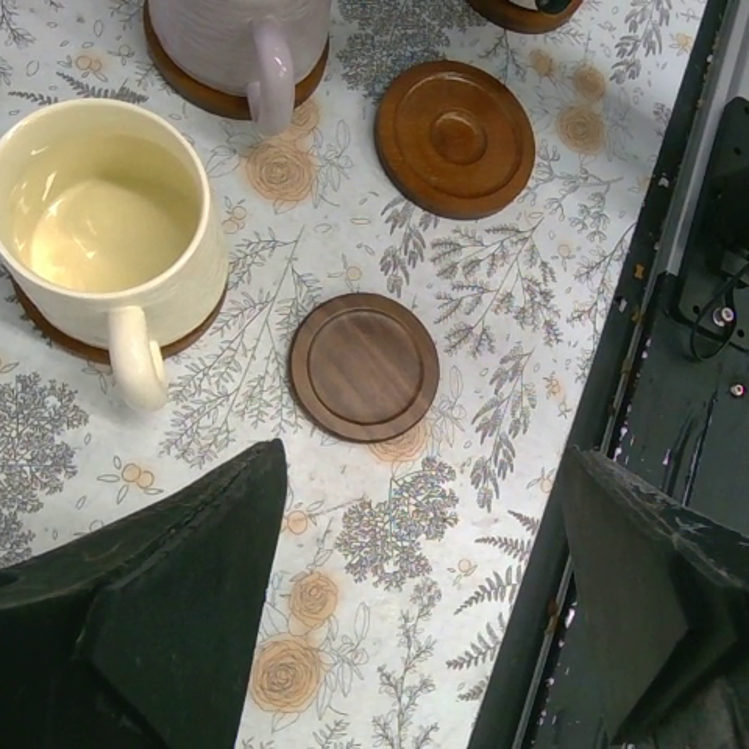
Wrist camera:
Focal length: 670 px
Compare the depth of the coaster at (454, 136) and the white mug at (95, 195); which is closer to the camera?
The white mug.

In the real world, how wide is the coaster at (454, 136), in inches?
4.3 inches.

